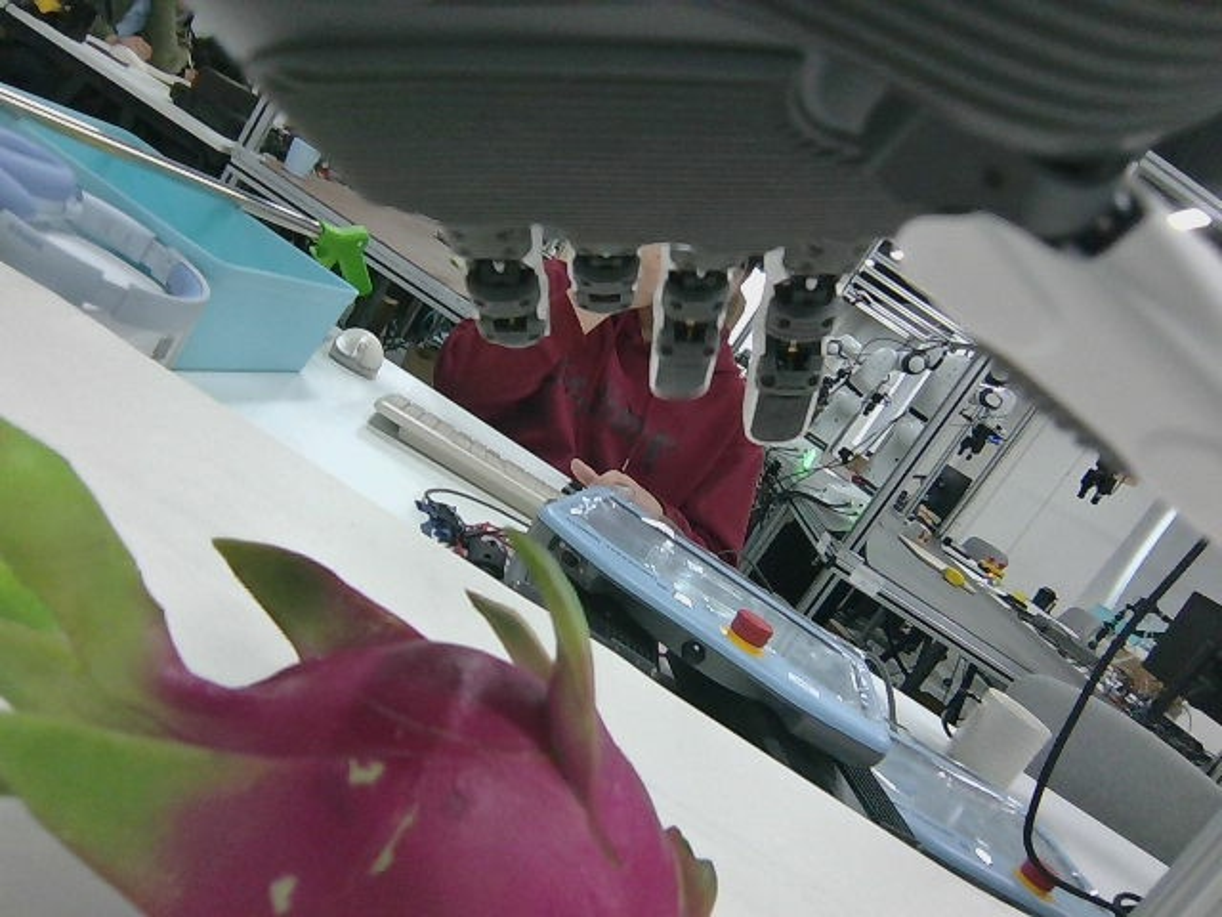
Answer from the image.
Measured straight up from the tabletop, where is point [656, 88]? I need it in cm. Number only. 21.3
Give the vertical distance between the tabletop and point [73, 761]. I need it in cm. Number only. 8.5
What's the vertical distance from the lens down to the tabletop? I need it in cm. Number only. 20.2
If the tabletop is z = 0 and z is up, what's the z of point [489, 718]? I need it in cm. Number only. 10.8
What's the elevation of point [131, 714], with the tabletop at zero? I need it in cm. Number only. 7.3
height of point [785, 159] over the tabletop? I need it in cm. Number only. 21.5
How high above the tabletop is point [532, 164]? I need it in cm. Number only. 20.2
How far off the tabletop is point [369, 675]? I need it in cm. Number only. 10.0
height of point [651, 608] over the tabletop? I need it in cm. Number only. 0.0
